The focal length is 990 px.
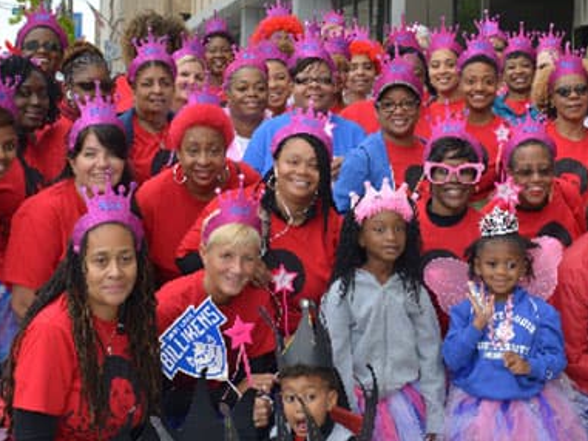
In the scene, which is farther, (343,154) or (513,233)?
(343,154)

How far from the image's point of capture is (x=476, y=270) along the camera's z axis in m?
3.77

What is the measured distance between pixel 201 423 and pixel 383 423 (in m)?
0.70

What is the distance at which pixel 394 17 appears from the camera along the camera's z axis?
893 inches

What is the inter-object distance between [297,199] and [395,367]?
0.76 meters

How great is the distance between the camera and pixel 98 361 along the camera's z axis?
3.15m

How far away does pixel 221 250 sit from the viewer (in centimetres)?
340

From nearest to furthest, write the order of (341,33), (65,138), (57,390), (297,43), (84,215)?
(57,390) → (84,215) → (65,138) → (297,43) → (341,33)

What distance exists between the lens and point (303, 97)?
19.1 feet

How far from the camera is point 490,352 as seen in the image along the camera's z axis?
12.1 ft

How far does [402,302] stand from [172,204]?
3.30ft

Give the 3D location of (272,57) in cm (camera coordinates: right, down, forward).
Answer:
(-13, -101, 613)

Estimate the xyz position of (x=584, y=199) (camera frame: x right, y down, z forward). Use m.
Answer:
(1.36, -0.10, 4.55)

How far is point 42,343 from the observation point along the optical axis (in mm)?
3052

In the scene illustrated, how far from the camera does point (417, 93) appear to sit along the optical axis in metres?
4.58

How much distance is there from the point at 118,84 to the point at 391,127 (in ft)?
7.31

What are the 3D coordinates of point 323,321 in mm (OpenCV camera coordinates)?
(111, 365, 3632)

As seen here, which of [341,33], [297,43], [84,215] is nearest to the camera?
[84,215]

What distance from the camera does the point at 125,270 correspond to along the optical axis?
315 cm

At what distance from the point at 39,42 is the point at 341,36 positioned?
310cm

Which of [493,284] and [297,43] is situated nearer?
[493,284]

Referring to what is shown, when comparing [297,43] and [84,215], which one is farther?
[297,43]

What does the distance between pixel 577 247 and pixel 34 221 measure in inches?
83.8
